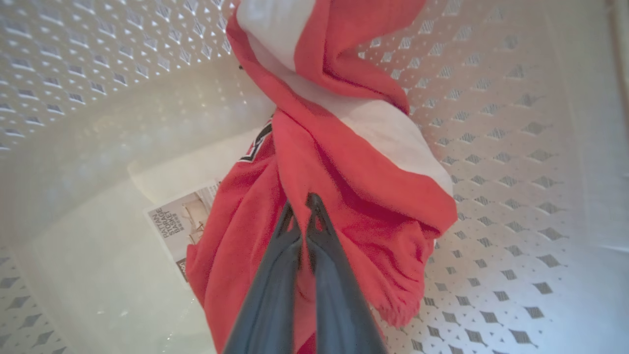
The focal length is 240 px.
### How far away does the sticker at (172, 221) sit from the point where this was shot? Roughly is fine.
I'd estimate 17 centimetres.

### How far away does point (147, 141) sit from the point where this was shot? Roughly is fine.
I'd estimate 16 centimetres.

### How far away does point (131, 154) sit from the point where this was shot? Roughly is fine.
I'd estimate 15 centimetres.

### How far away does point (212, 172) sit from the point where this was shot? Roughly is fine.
I'd estimate 17 centimetres.

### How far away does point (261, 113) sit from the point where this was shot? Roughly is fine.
I'd estimate 18 centimetres.

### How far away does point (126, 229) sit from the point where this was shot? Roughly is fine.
I'd estimate 16 centimetres.

